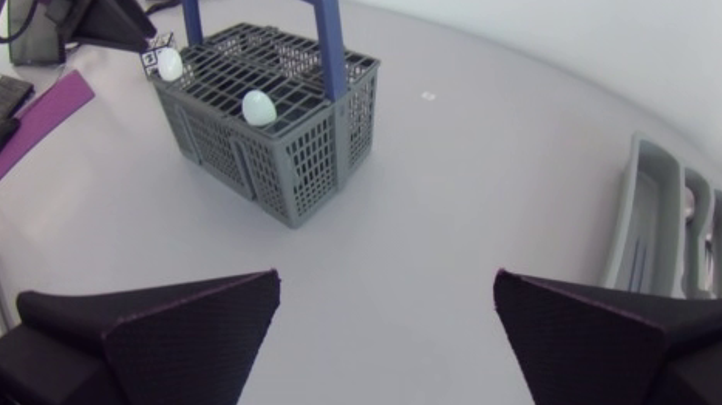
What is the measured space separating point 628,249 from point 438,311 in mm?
247

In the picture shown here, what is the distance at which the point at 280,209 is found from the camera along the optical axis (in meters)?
0.332

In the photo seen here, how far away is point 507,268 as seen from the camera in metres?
0.316

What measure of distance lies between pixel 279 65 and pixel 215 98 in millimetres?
69

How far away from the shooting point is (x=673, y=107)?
472 millimetres

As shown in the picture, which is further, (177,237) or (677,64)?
(677,64)

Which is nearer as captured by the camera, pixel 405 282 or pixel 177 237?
pixel 405 282

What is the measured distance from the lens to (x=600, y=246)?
32.5 cm

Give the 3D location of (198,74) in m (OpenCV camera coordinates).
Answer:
(-0.169, -0.128, 0.318)

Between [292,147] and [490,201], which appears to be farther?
[490,201]

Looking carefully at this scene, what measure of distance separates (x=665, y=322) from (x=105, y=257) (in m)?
0.439

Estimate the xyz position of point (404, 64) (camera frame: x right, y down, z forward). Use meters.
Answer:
(0.069, -0.230, 0.549)

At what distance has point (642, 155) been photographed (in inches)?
14.65

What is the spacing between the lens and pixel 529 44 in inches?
23.27

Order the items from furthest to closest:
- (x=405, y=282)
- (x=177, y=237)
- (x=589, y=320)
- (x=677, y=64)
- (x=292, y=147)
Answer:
(x=677, y=64) > (x=177, y=237) > (x=405, y=282) > (x=292, y=147) > (x=589, y=320)

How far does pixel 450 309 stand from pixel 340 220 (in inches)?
5.46

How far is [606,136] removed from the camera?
447mm

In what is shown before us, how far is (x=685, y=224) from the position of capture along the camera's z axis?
33.0cm

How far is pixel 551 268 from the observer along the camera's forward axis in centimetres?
31.4

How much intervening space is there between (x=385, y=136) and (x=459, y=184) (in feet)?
0.369

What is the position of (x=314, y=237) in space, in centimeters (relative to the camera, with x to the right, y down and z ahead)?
(-4.5, 3.4, 34.0)

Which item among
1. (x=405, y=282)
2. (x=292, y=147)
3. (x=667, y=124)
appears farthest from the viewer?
(x=667, y=124)

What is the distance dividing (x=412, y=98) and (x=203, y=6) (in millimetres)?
696
